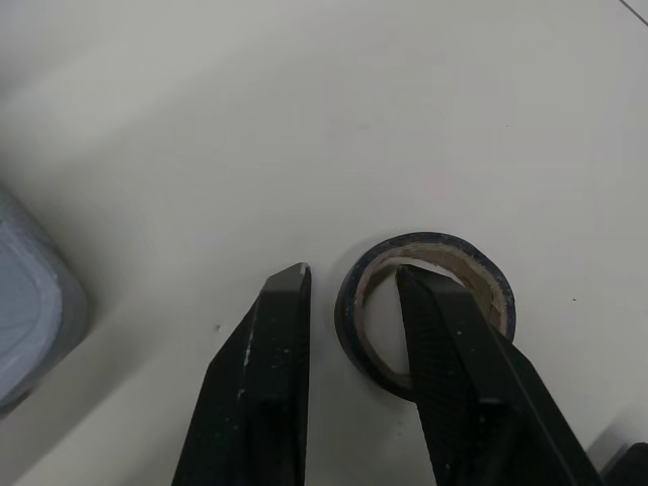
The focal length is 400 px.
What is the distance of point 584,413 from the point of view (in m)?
0.10

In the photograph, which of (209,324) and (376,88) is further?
(376,88)

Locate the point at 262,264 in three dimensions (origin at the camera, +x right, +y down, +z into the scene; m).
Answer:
(-0.016, 0.005, 0.099)

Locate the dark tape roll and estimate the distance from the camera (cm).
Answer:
(447,241), 9.7 cm

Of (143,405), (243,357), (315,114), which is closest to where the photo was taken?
(243,357)

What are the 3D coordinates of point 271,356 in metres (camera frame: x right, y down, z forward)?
(-0.009, 0.018, 0.063)

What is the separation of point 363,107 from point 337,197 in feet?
0.10

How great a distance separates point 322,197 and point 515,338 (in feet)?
0.20

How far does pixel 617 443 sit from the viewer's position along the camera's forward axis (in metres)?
0.10

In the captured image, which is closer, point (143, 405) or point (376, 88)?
point (143, 405)

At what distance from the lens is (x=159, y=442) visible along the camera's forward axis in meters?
0.09

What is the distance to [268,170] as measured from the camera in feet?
0.35

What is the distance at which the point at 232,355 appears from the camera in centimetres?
6.5

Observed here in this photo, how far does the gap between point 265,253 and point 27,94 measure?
0.07 meters

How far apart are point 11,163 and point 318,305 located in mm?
82

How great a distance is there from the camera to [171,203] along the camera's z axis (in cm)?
9.9

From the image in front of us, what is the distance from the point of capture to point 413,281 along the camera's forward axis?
0.09 meters

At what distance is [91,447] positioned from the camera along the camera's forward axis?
0.08m
